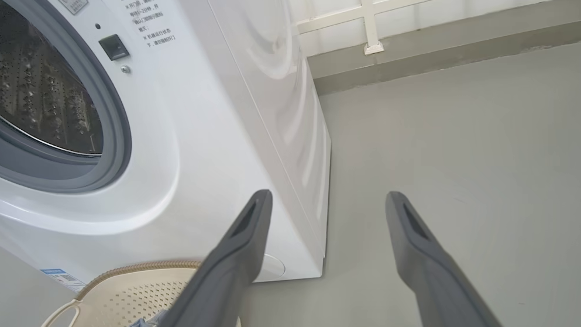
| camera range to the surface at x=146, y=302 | 57.0 centimeters |
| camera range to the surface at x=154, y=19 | 25.4 centimeters |
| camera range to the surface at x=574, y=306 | 34.9 centimeters |
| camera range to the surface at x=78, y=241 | 51.8 centimeters |
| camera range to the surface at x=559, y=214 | 44.3 centimeters |
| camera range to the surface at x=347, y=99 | 99.9 centimeters |
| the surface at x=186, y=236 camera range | 46.7 centimeters |
